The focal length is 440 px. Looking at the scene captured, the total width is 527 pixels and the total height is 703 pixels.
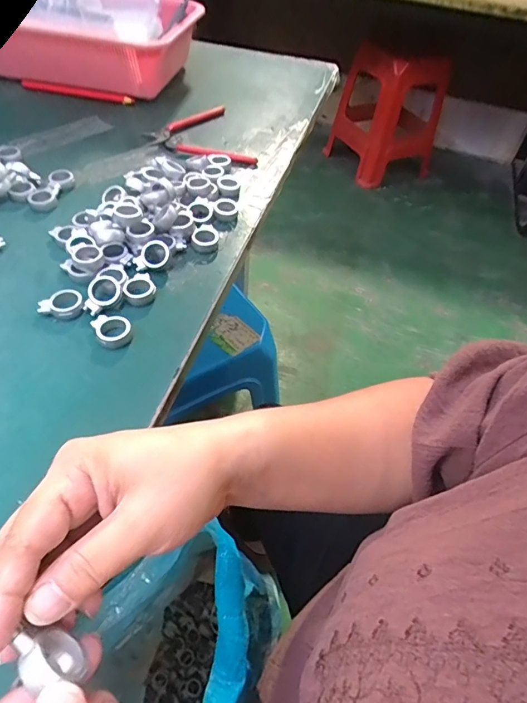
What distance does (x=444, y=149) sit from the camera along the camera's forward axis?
6.733 ft

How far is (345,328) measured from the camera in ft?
4.44

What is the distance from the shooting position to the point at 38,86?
611 mm

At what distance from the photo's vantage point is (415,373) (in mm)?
1295

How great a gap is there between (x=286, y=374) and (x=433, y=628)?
105.1cm

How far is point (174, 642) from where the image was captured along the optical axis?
0.75 meters

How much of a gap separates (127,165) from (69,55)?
8.26 inches

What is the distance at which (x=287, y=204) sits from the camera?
167.8 cm

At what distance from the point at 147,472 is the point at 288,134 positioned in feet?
1.67

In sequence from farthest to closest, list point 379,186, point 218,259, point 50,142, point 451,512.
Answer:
point 379,186, point 50,142, point 218,259, point 451,512

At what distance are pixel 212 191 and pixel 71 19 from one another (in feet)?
1.00

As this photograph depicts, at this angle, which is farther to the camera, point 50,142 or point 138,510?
point 50,142

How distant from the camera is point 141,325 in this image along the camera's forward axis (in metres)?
0.35

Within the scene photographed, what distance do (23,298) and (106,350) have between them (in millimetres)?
95

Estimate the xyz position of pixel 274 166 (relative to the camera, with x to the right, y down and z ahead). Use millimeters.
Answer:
(13, -218, 517)

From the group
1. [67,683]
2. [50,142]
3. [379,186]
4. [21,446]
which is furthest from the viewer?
[379,186]

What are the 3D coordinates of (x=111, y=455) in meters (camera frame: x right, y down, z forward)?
(-0.067, 0.046, 0.192)

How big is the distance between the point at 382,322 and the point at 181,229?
108.0 centimetres

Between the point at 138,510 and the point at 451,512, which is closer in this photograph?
the point at 138,510

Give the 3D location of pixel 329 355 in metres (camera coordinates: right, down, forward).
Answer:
(0.194, 0.011, 1.287)

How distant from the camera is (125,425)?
0.969 feet

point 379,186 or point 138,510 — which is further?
point 379,186

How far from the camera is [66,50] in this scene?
566mm
